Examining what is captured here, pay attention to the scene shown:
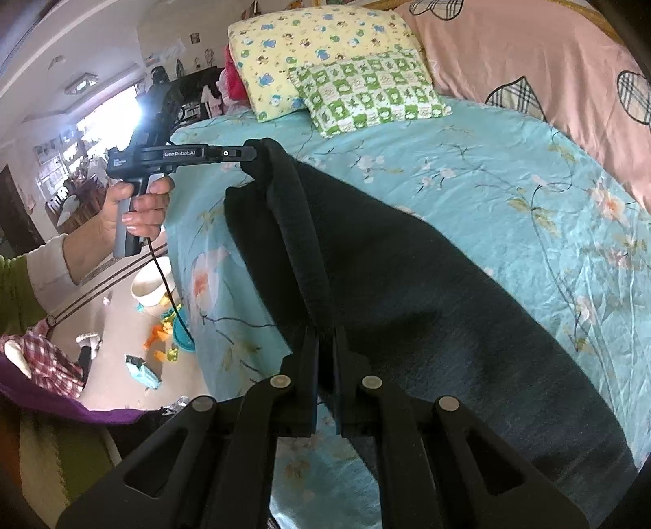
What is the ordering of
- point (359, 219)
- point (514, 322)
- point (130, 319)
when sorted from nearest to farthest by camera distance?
point (514, 322) → point (359, 219) → point (130, 319)

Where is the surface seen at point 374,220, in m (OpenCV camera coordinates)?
(0.047, -0.043, 0.223)

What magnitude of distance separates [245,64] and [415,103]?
0.414m

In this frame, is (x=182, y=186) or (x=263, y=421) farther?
(x=182, y=186)

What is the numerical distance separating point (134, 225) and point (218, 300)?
0.145 meters

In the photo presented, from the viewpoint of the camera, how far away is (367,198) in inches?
9.94

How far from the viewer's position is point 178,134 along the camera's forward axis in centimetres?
48.9

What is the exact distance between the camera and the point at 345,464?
0.374ft

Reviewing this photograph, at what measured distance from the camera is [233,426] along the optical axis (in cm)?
6.3

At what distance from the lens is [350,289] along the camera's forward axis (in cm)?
17.9

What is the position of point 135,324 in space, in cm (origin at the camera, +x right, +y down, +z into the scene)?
(-118.8, 35.5, 122.7)

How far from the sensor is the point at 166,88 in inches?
6.95

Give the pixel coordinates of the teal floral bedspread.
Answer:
(509, 183)

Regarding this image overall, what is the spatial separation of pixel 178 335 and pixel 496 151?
1.452 metres

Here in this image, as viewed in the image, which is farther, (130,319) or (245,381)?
(130,319)

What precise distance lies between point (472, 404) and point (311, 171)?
303 millimetres

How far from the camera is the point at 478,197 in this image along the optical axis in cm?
26.0

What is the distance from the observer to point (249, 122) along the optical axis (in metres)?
0.542
